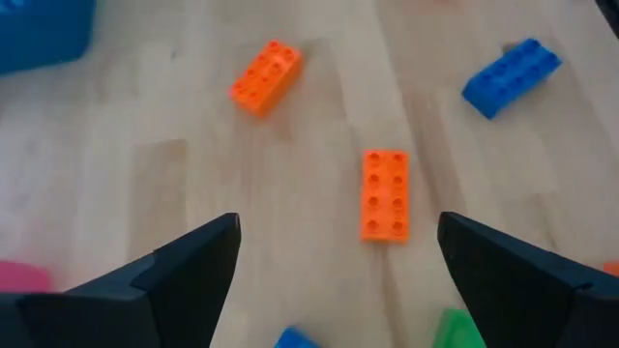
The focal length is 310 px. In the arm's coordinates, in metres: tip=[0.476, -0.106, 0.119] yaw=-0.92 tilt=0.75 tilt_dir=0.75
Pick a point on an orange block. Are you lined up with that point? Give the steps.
Orange block: pixel (386, 194)
Spot straight below the gripper: (342, 270)
Gap right in the image ≈ 0.031 m
Gap up in the image ≈ 0.048 m
Image right, in the arm's axes = (cos(yaw), sin(yaw)) = (cos(-0.92), sin(-0.92)) = (0.606, -0.796)
Image up, in the arm's axes = (-sin(yaw), cos(yaw)) = (0.796, 0.606)
Move = gap right * image right + gap up * image up = 0.031 * (0.606, -0.796) + 0.048 * (0.796, 0.606) = (0.057, 0.004) m
Goal = tip + move = (0.476, -0.106) + (0.057, 0.004) = (0.533, -0.102) m
Distance to move = sqrt(0.057^2 + 0.004^2) = 0.057 m
Lined up (within 0.02 m)? 0.057 >= 0.02, so no
